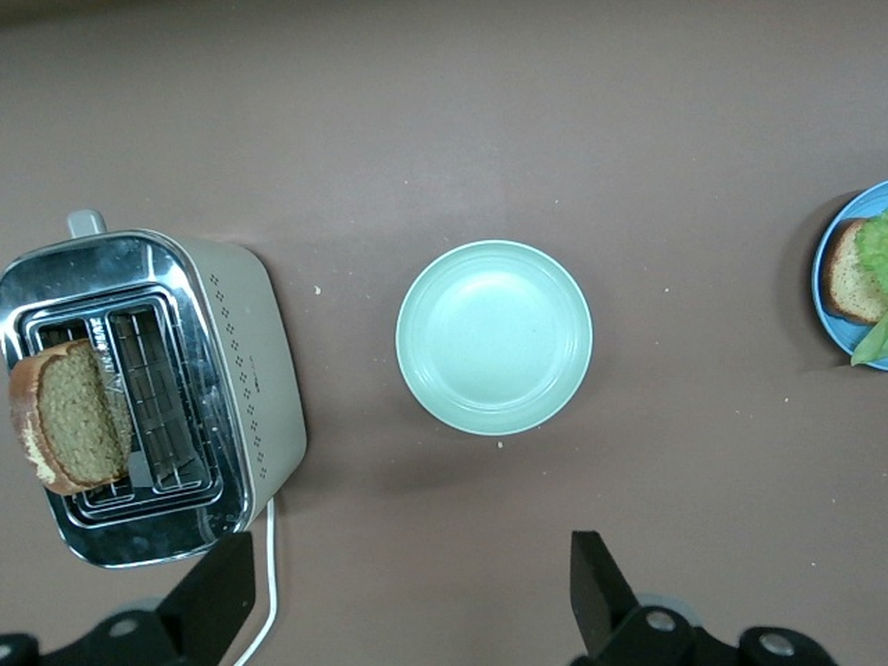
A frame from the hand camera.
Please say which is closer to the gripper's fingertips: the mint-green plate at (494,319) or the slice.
The slice.

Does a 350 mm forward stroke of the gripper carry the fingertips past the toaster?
Yes.

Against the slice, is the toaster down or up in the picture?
Up.

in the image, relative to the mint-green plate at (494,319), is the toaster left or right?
Left.

